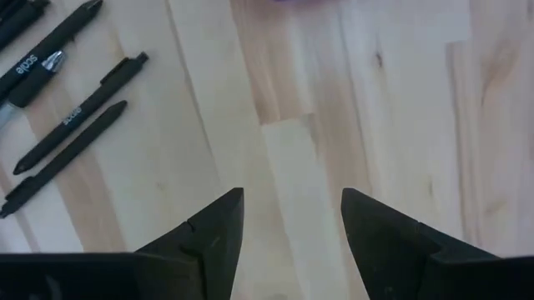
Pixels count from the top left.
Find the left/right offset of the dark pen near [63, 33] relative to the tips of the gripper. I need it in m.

0.158 metres left

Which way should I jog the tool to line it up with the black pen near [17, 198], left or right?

Left

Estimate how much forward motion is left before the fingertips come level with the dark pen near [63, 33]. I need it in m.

0.115 metres

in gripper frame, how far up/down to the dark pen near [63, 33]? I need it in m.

0.067 metres up

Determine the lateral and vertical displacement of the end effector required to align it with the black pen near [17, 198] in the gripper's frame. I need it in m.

0.215 metres left, 0.058 metres down

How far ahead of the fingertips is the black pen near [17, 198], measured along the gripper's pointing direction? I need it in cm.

9.6 centimetres

